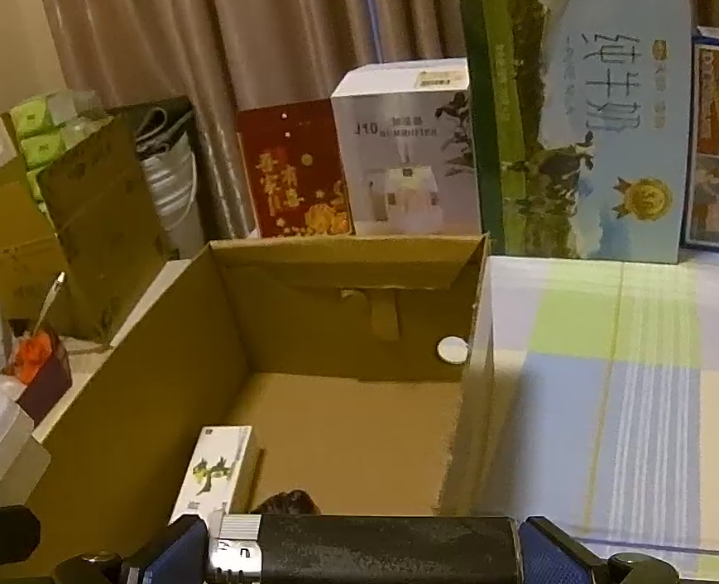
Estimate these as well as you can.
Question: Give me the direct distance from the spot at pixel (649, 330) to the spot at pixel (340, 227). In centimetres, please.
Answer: 34.2 cm

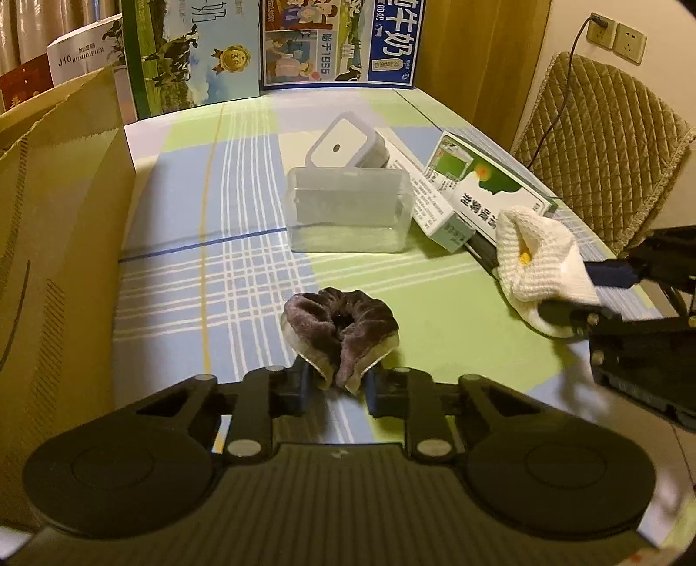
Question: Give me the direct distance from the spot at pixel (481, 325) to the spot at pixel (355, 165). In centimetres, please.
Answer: 14.9 cm

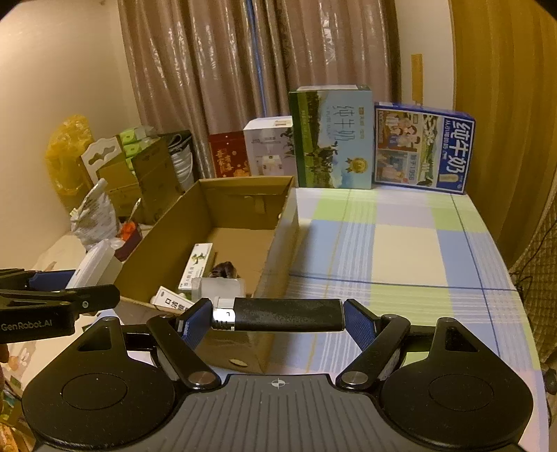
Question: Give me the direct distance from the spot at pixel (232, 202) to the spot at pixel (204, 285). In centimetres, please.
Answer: 20.7 cm

